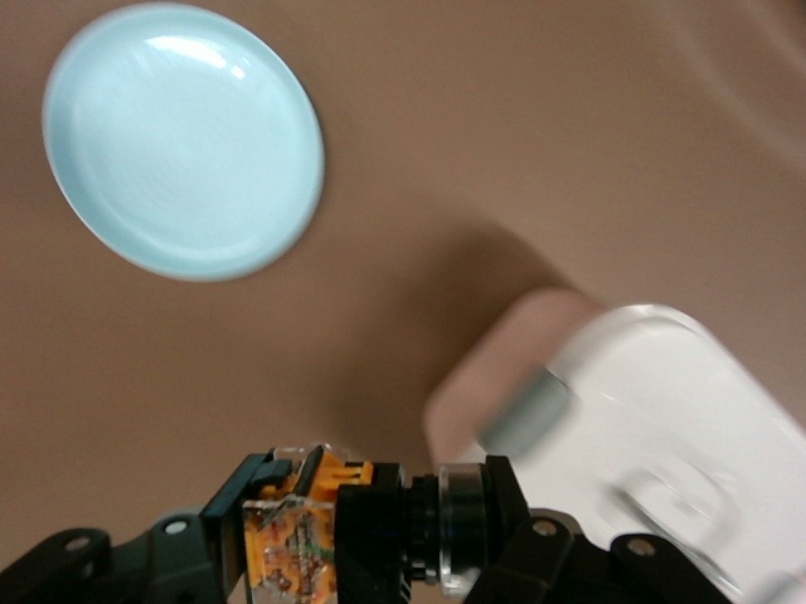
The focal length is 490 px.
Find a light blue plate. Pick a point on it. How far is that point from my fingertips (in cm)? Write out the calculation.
Where the fingertips would meet: at (376, 491), depth ~ 16.4 cm
Light blue plate: at (183, 137), depth ~ 35.7 cm
Forward = object depth - fingertip depth = 35.7 - 16.4 = 19.3 cm
Right of the fingertips ~ -15.5 cm
Down from the fingertips ~ -18.7 cm
Total distance = sqrt(forward**2 + right**2 + down**2) = sqrt(19.3**2 + (-15.5)**2 + (-18.7)**2) = 31.0 cm
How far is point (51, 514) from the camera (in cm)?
43.9
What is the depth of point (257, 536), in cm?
12.4
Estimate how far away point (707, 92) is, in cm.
42.3
